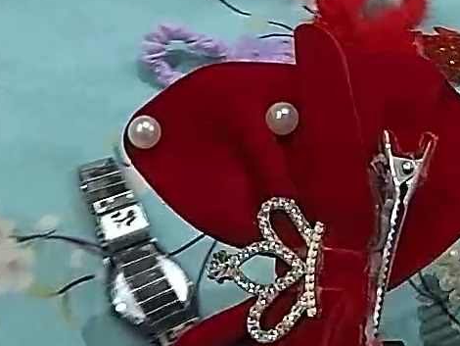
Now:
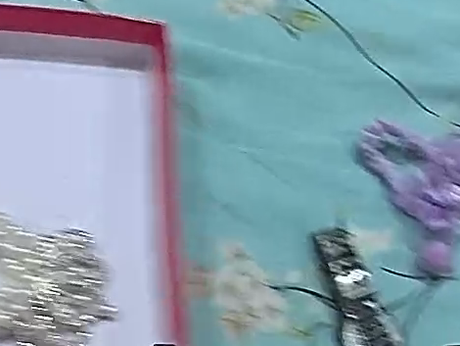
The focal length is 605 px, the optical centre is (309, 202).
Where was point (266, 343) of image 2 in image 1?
[2, 307]
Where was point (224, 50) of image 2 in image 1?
out of view
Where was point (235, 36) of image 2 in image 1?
out of view
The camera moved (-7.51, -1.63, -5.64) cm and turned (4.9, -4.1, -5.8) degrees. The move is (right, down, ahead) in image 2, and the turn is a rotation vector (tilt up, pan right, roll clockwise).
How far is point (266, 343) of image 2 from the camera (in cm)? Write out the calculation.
In image 1: (2, 307)
Lens distortion: too large to triangulate
Estimated depth ≈ 24.1 cm
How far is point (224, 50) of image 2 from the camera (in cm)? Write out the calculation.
In image 1: out of view, so can't triangulate
Estimated depth ≈ 30.7 cm
